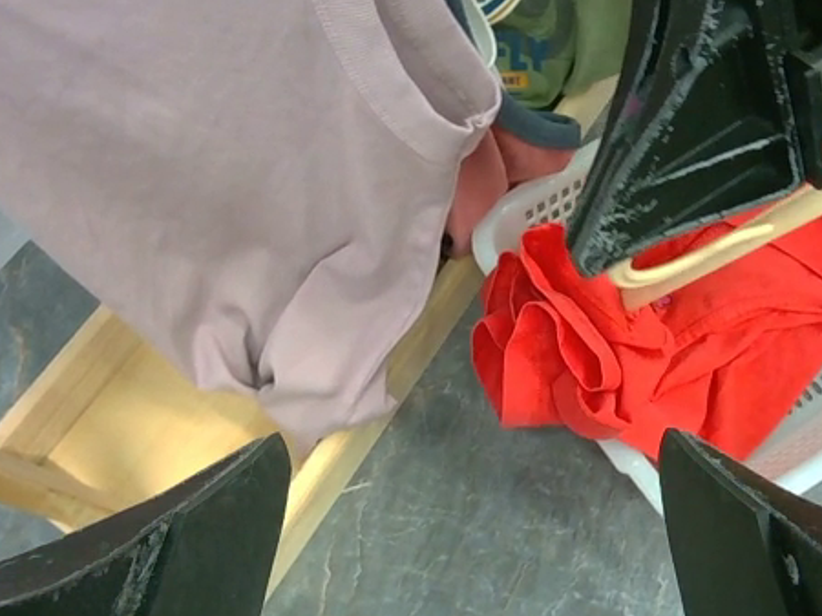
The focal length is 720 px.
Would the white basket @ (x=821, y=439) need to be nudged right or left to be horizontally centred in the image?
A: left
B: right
A

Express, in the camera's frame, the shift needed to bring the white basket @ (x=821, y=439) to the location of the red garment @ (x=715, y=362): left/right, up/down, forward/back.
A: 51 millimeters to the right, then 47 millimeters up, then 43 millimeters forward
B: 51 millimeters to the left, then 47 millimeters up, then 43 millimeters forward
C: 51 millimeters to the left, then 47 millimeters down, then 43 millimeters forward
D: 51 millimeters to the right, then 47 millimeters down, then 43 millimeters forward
B

